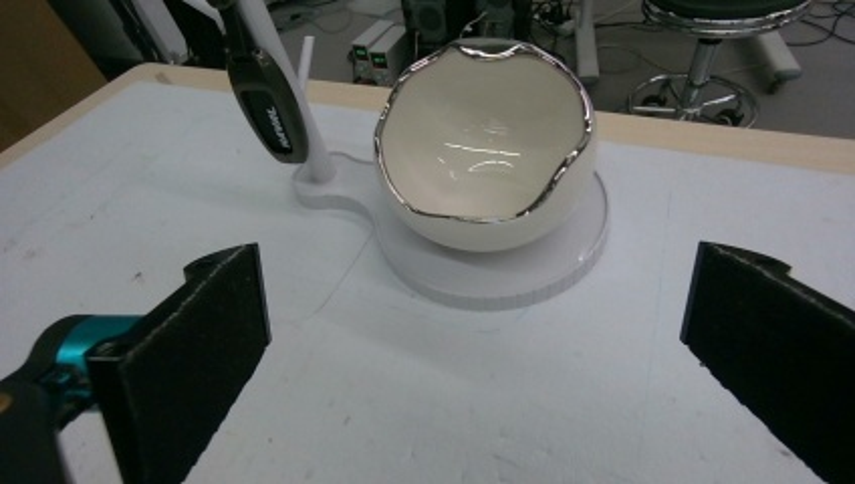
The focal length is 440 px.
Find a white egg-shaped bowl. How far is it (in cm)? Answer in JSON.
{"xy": [484, 136], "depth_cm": 31.5}
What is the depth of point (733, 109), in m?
1.249
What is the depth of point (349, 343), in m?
0.279
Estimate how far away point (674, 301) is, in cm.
26.2
